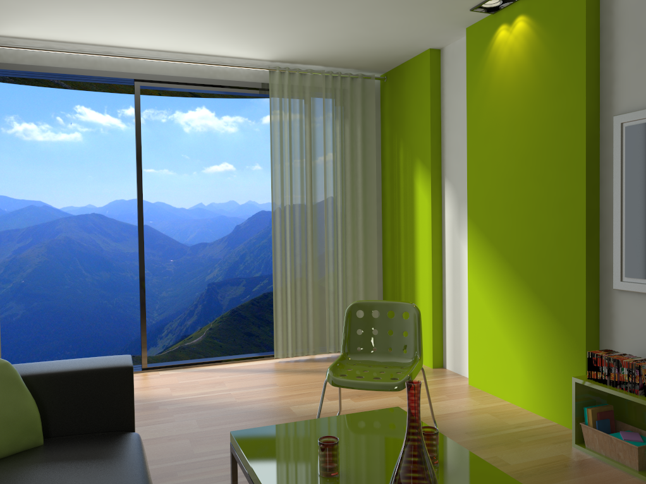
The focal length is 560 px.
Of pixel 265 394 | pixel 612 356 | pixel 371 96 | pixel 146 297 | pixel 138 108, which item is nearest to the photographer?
pixel 612 356

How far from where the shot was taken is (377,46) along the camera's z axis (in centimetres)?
450

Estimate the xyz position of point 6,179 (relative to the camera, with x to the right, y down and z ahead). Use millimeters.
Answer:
(-5373, -1068, 9520)

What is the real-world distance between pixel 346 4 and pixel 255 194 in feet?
24.8

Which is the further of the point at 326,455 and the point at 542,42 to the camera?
the point at 542,42

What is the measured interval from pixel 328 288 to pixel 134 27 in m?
2.67

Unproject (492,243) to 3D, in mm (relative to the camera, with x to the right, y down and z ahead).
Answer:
(1174, 11, 3893)

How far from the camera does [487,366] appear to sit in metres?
3.97

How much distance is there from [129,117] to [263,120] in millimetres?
2496

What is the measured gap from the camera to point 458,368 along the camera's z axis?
14.7ft

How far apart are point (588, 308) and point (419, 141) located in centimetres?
213

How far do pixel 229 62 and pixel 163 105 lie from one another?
6.26 meters

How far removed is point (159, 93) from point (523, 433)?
30.8 ft

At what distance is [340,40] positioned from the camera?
4343 millimetres

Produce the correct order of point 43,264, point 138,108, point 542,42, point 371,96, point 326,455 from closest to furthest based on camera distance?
point 326,455 → point 542,42 → point 138,108 → point 371,96 → point 43,264

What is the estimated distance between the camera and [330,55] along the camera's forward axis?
4718mm

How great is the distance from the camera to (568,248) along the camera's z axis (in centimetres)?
325

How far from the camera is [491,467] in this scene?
1995 mm

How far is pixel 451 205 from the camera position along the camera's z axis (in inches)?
178

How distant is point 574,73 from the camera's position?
10.4ft

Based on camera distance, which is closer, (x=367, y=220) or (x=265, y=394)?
(x=265, y=394)

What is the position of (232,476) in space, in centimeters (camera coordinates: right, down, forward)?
(-38, 99, 236)

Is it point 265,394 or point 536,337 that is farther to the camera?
point 265,394
